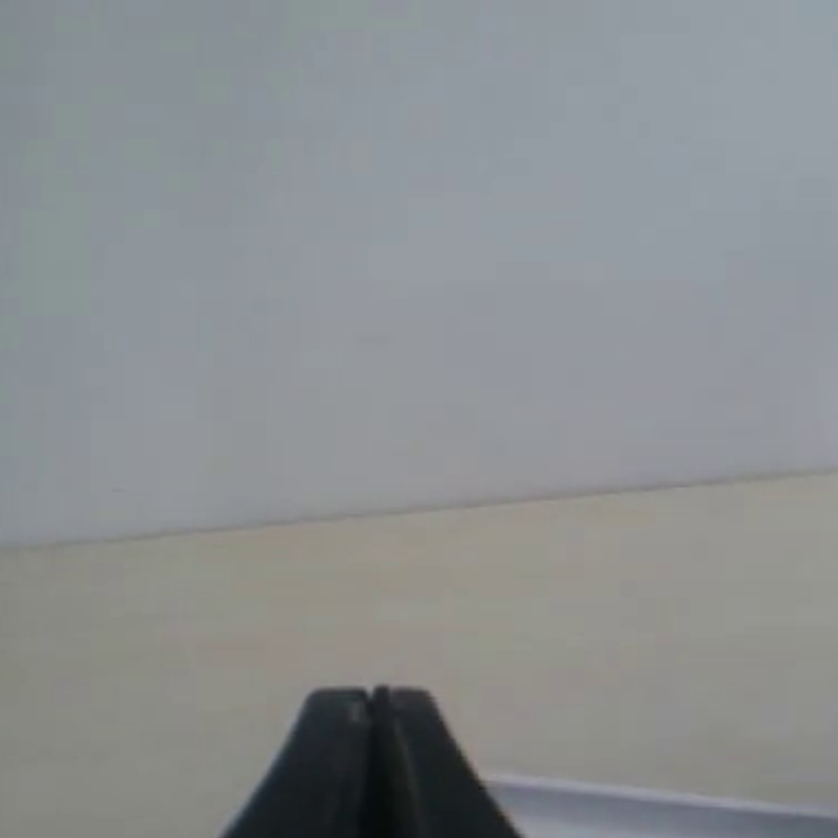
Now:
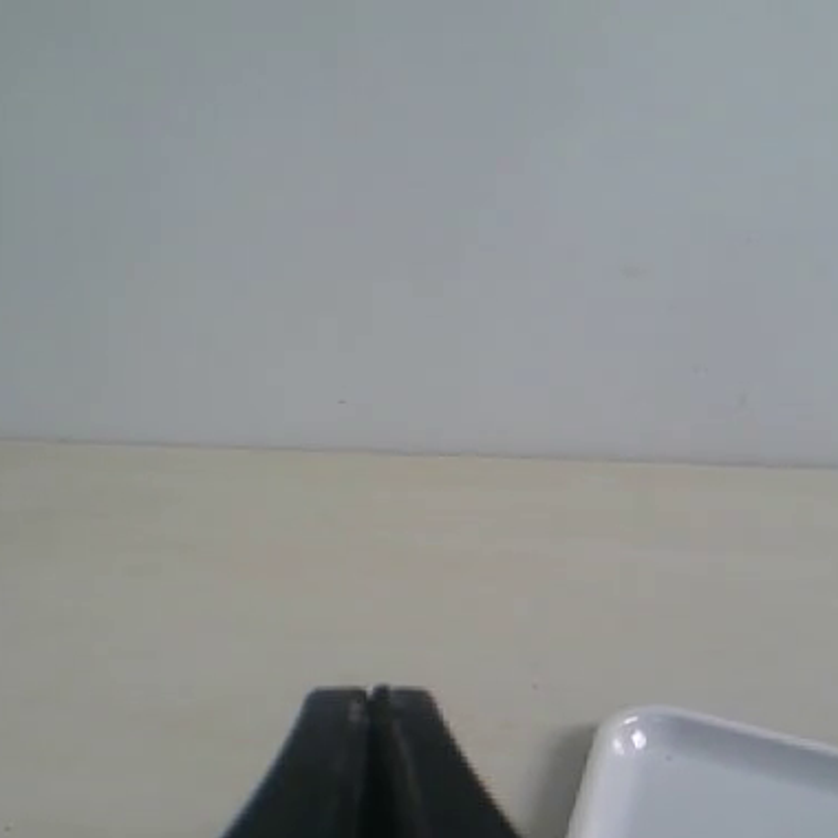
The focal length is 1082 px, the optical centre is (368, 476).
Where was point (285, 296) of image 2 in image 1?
[41, 396]
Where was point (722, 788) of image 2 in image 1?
out of view
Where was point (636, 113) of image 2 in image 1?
[358, 193]
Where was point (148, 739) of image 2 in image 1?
out of view
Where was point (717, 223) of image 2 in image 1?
[449, 286]
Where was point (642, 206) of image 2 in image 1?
[378, 277]
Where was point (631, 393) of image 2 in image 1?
[395, 448]
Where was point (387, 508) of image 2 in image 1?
[170, 595]
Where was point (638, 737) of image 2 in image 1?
hidden
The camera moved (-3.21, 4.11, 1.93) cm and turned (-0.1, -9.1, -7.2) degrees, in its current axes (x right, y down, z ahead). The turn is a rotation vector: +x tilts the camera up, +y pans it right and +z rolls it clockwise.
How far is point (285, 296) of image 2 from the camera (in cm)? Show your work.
Match in image 1: (41, 396)
Lens distortion: small
Without the rotation = (41, 396) rotated by (0.1, 9.1, 7.2) degrees = (233, 368)
Parallax in y = 368 - 296 = 72 px
Pixels from centre = 368 - 476 = -108 px
Depth = (focal length * move down - pixels from centre * move ahead) / parallax = (1082 * 4.11 - (-108) * 1.93) / 72 = (4447.02 - (-208.44)) / 72 = 4655.46 / 72 = 64.7 cm
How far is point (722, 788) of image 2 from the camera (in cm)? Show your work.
Match in image 1: out of view, so can't triangulate
Depth ≈ 41.6 cm
